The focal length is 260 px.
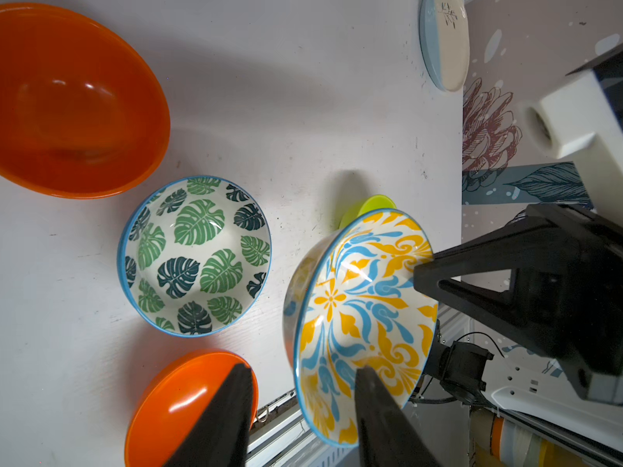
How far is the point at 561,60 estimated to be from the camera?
55.2 centimetres

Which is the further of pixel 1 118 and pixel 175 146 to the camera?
pixel 175 146

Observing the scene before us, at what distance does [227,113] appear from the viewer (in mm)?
283

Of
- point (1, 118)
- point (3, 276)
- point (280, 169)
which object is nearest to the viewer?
point (1, 118)

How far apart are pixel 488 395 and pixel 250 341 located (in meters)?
0.383

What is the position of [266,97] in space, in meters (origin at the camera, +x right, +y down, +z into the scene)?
(-0.055, -0.154, 0.311)

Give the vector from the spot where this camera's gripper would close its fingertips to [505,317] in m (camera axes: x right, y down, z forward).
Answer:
(0.113, -0.004, 0.057)

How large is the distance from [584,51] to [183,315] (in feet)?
2.706

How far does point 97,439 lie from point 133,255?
17.1cm

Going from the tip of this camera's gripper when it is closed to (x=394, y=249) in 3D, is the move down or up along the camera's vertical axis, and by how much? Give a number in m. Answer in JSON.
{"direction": "up", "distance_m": 0.039}

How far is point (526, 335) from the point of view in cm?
14.6

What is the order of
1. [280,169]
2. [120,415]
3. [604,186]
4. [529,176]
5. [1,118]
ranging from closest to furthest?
[604,186], [1,118], [120,415], [280,169], [529,176]

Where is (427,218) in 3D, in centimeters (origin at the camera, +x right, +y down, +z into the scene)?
(25.1, -3.1, 57.5)

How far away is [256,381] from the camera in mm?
263

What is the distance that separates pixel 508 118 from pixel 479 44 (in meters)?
0.191

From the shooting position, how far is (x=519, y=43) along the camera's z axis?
0.598 metres

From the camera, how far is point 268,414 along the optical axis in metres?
0.346

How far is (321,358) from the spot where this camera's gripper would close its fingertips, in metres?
0.081

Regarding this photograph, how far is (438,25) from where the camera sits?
1.771ft

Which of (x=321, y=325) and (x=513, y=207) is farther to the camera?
(x=513, y=207)

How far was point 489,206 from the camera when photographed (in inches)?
27.55

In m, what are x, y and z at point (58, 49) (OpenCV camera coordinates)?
(-0.171, -0.116, 0.170)

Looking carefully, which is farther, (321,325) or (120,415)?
(120,415)

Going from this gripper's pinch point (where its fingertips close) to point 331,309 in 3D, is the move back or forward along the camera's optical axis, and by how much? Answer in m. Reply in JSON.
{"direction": "forward", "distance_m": 0.088}

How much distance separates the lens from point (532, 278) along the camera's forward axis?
14.6 centimetres

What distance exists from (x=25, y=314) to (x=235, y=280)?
157mm

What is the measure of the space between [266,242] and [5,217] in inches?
7.56
